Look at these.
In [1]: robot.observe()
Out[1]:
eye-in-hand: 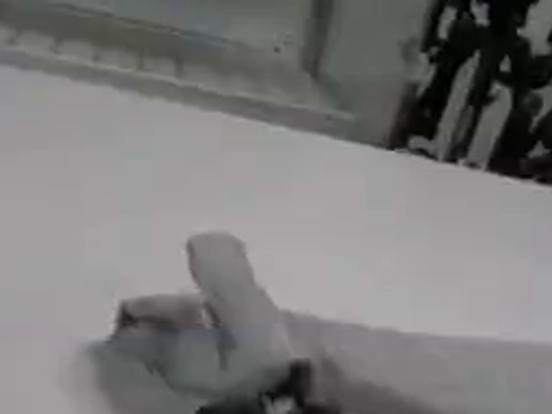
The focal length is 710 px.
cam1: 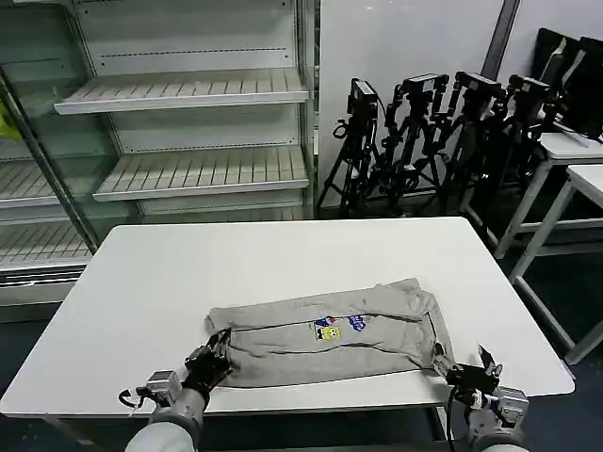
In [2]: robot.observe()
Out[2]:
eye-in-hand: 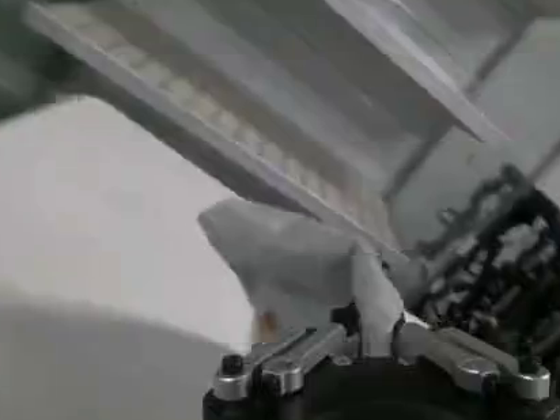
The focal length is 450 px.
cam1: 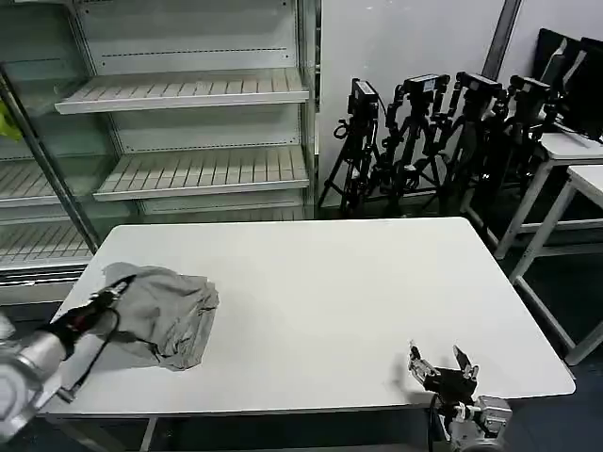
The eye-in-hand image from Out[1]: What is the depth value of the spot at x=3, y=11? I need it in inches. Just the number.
43.1
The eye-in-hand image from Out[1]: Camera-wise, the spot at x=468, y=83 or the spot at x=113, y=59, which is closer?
spot at x=113, y=59
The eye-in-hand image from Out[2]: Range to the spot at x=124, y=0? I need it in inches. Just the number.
46.6
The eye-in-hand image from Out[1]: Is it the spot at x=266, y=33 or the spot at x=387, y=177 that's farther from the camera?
spot at x=266, y=33
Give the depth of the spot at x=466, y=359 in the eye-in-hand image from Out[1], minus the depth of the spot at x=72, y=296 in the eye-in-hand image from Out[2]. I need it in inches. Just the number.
-2.1
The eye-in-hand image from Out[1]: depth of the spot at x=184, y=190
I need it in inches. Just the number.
16.9
